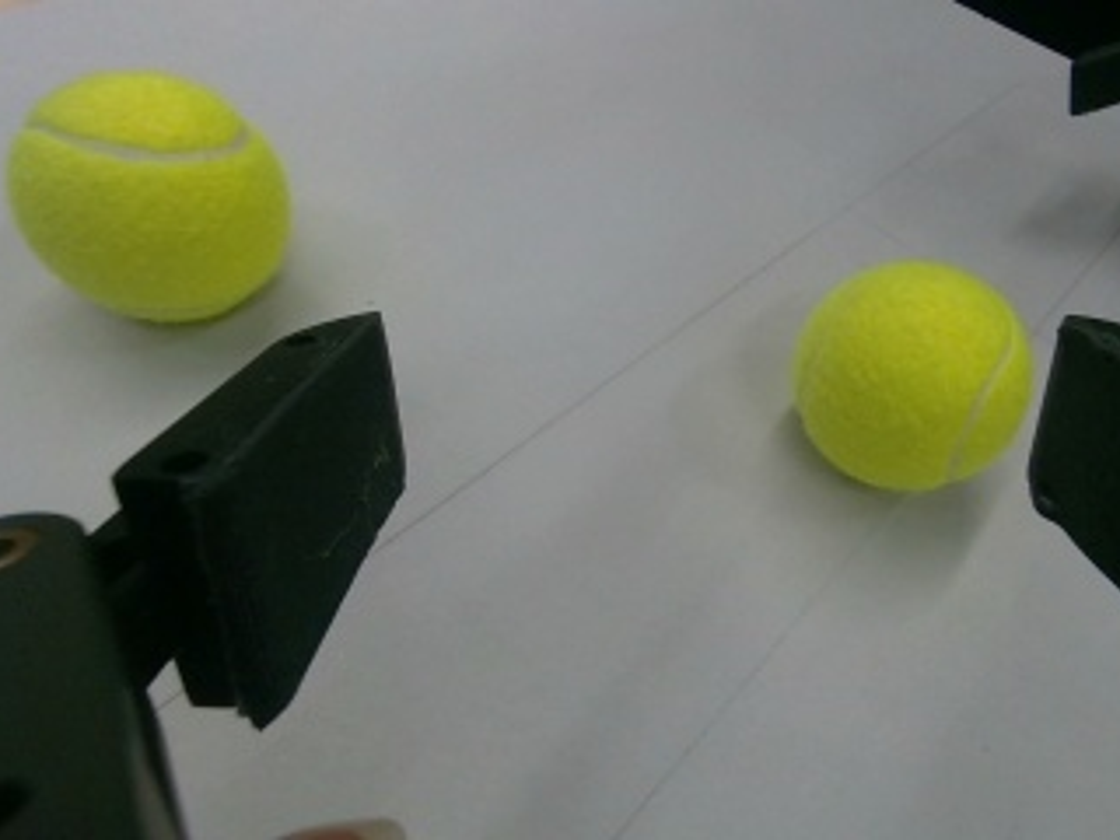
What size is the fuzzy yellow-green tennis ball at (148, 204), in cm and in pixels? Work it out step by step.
Actual size ≈ 6.4 cm
Endpoints: (148, 75), (148, 320)
Apparent size = 320 − 75 = 245 px
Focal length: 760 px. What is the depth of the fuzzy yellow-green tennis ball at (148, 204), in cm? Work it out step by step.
Distance from the camera = focal length × actual size ÷ apparent size = 760 × 6.4 ÷ 245 = 19.9 cm
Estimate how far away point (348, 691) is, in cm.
17.6
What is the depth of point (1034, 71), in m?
0.448
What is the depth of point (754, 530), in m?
0.222
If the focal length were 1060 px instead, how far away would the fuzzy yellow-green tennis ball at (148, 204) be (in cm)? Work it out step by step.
Distance from the camera = focal length × actual size ÷ apparent size = 1060 × 6.4 ÷ 245 = 27.7 cm
